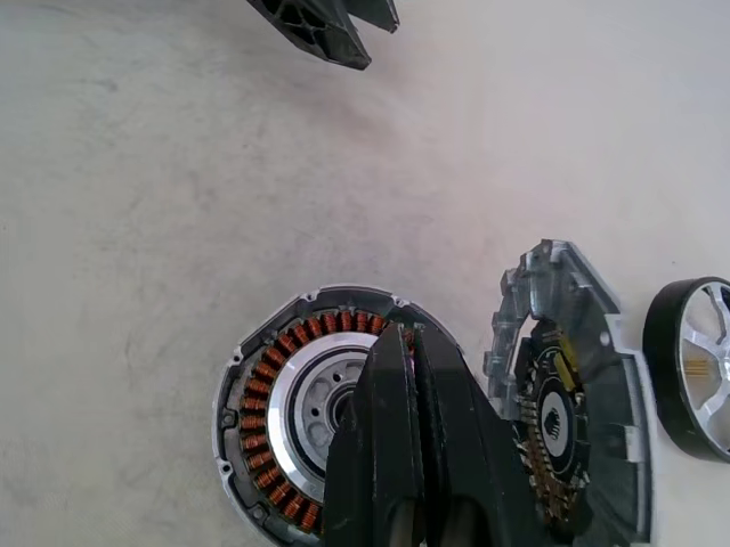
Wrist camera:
Input: Would the lid @ column 570, row 416 be farther from the viewpoint than the spot at pixel column 53, row 266? Write 1 for yes and 0 for no.
Output: 0
Input: Depth-wise, which is further back, the spot at pixel column 69, row 468 or the spot at pixel column 323, row 262? Reply in plain English.
Output: Between the spot at pixel column 69, row 468 and the spot at pixel column 323, row 262, the greater distance from the camera belongs to the spot at pixel column 323, row 262.
Input: Relative to the camera, is the spot at pixel column 365, row 458 farther off than the spot at pixel column 291, row 497? Write 1 for yes and 0 for no.
Output: 0
Input: Find which of the spot at pixel column 41, row 505 and the spot at pixel column 688, row 366 lies farther from the camera. Reply in plain English.
Output: Depth comparison of the spot at pixel column 41, row 505 and the spot at pixel column 688, row 366: the farther is the spot at pixel column 688, row 366.
Input: For the log: distance between the spot at pixel column 53, row 266 and the spot at pixel column 688, row 366 (m)? Reply in plain English.
Output: Going straight from the spot at pixel column 53, row 266 to the spot at pixel column 688, row 366 covers 0.273 meters.
Input: The lid @ column 570, row 416 to the spot at pixel column 323, row 262, how far (m)? Reply in plain English.
Output: The direct distance between the lid @ column 570, row 416 and the spot at pixel column 323, row 262 works out to 0.122 meters.
